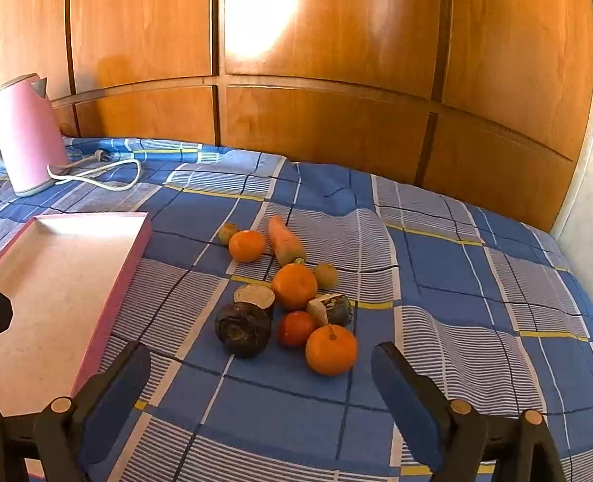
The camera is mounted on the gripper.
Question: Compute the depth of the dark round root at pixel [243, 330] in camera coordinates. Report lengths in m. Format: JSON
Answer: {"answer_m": 0.205}

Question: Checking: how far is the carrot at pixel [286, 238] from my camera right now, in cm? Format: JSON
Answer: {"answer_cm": 31.0}

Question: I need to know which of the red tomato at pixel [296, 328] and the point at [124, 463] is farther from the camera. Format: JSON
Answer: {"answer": "red tomato at pixel [296, 328]"}

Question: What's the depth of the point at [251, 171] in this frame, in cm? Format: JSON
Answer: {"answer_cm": 47.4}

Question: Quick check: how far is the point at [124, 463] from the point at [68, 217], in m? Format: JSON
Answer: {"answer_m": 0.308}

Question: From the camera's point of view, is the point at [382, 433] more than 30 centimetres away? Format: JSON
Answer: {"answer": false}

